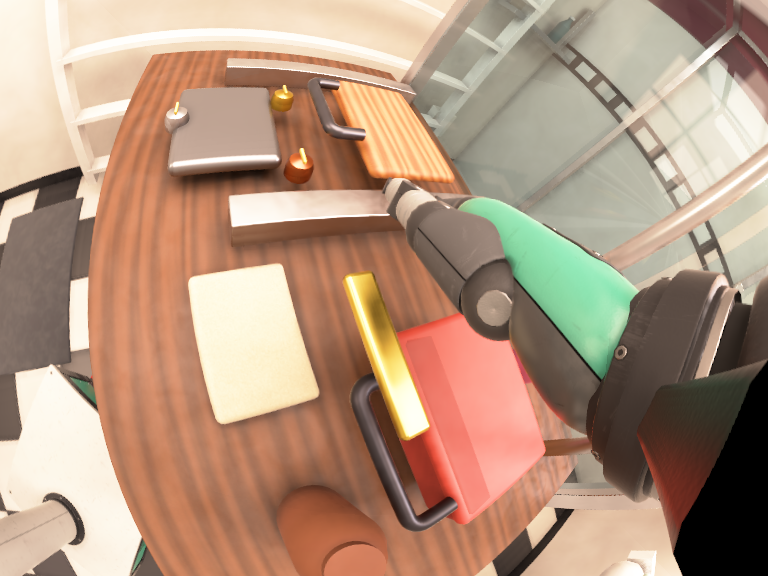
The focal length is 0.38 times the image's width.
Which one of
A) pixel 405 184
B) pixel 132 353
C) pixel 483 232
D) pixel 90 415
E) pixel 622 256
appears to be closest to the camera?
pixel 483 232

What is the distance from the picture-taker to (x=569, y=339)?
6.3cm

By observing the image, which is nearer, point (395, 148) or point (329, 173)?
point (395, 148)

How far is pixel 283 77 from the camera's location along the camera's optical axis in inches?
15.71

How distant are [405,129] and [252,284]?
305mm

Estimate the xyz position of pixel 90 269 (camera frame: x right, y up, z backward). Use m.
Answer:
(-0.302, 0.019, -0.187)

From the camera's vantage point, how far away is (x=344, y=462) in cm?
24.0

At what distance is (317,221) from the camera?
295 mm

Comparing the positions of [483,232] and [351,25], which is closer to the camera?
[483,232]

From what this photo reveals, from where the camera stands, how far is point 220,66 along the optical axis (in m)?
0.38

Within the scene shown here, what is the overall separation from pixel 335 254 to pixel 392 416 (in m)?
0.21

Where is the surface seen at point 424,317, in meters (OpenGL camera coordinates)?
(0.050, -0.036, -0.351)

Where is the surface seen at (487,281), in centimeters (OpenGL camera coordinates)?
(3.4, 0.2, -9.2)

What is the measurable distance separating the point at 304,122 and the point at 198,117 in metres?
0.18

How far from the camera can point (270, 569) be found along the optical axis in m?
0.16

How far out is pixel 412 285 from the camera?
362 millimetres

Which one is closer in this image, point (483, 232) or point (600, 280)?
point (600, 280)

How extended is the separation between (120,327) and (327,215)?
0.24m

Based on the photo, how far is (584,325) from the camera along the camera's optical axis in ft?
0.20

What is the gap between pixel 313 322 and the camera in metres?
0.29

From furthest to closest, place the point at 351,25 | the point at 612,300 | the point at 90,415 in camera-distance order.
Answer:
the point at 351,25
the point at 90,415
the point at 612,300

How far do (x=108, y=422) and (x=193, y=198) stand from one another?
25.4cm

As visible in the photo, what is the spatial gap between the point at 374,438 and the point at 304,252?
212 millimetres
